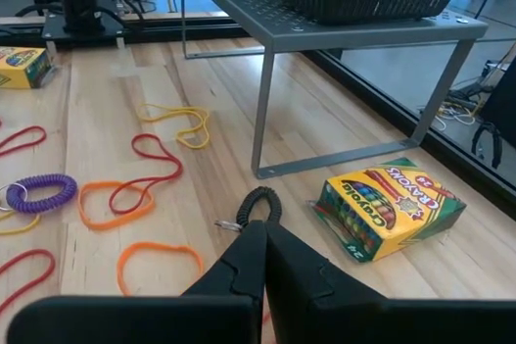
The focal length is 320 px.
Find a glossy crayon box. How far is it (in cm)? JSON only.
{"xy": [385, 207], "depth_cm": 25.7}
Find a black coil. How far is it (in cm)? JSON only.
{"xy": [261, 192], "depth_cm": 28.7}
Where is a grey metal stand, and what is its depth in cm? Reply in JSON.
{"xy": [278, 27], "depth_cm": 23.7}
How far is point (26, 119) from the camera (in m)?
0.36
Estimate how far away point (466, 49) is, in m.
0.30
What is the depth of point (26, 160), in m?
0.31
